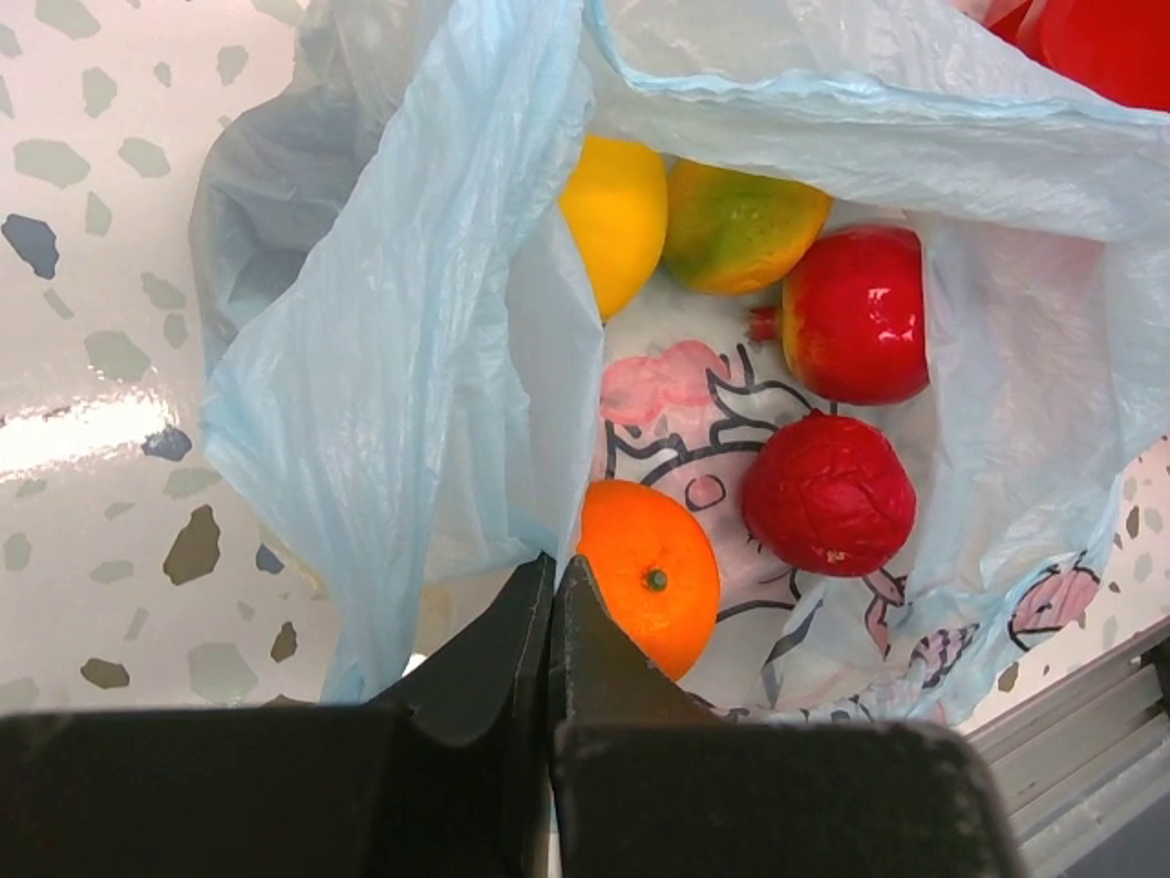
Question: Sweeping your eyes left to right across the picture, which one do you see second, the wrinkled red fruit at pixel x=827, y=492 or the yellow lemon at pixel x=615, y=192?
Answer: the wrinkled red fruit

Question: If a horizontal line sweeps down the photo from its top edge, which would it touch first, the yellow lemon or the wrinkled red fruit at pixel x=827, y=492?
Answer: the yellow lemon

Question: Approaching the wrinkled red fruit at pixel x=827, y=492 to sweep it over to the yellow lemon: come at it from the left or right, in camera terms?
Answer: right

